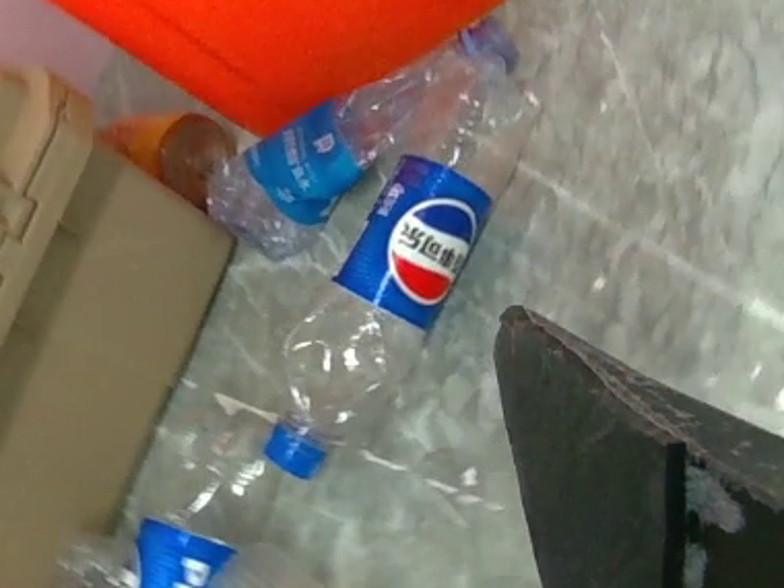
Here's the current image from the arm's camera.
Tell me the distance from the camera to the bottle at pixel (355, 337). Give it in inches. -> From where the picture was taken, the bottle at pixel (355, 337) is about 17.2 inches away.
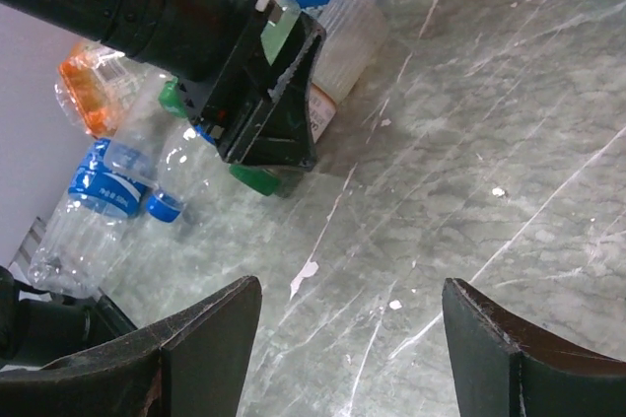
Tell me the distance from the camera to the bottle at pixel (77, 250). Give it in inches. -> From where the picture was taken, the bottle at pixel (77, 250) is about 18.4 inches away.
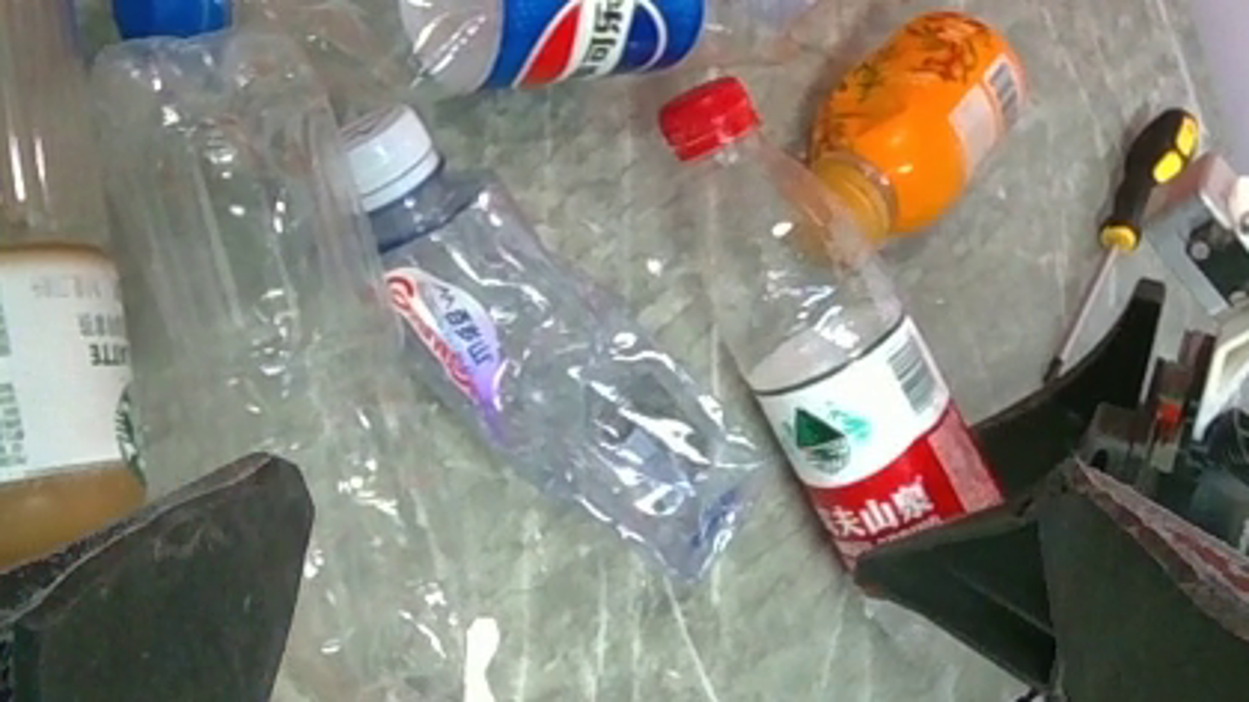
Tell me the distance from the camera to the yellow-handled screwdriver at pixel (1146, 147). Give it in inches. -> From where the picture was taken, the yellow-handled screwdriver at pixel (1146, 147) is about 27.0 inches away.
